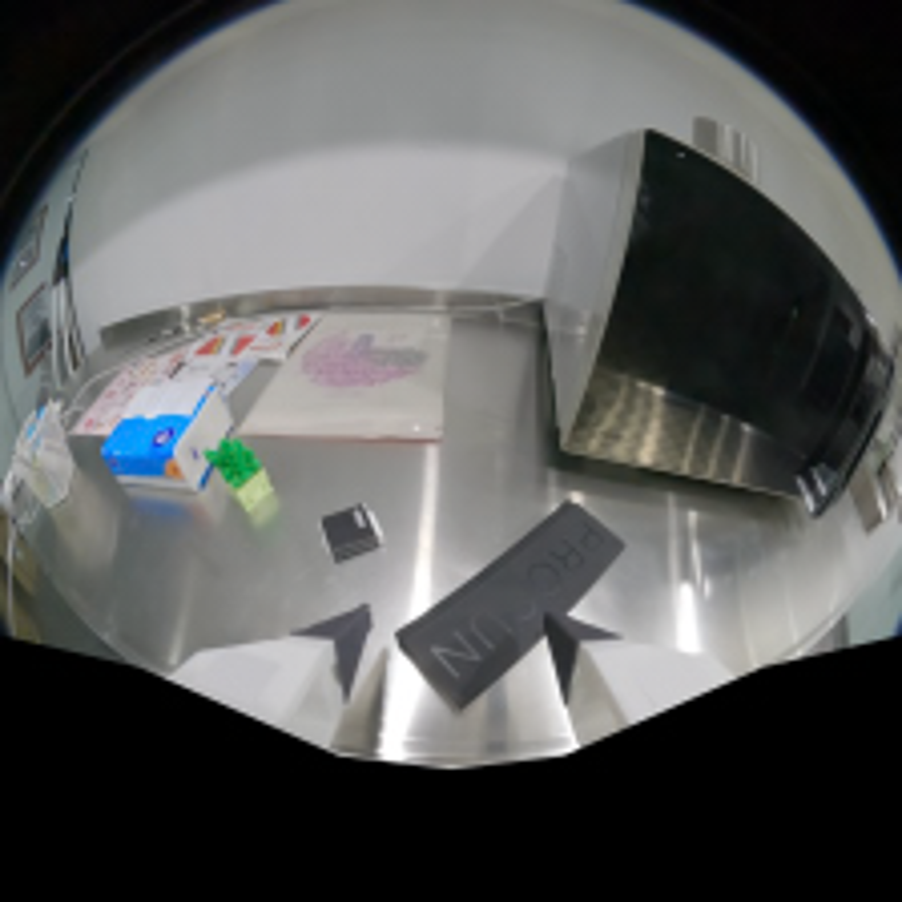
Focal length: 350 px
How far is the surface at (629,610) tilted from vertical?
90°
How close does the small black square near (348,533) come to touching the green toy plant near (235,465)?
0.065 meters
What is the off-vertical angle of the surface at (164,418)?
89°
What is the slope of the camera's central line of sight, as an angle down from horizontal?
45°
